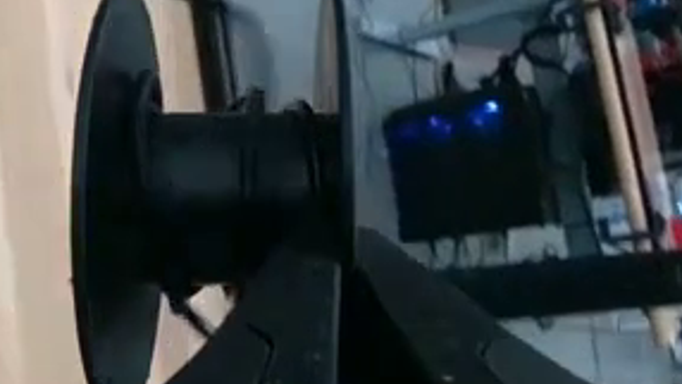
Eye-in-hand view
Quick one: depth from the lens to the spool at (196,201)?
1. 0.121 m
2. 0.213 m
1.

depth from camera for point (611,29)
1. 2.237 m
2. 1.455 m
1.

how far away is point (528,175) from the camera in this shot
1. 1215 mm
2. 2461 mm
2.

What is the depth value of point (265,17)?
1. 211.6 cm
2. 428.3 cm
1.

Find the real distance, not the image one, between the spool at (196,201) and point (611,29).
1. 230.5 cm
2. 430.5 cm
1.

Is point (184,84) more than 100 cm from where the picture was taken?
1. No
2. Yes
1.

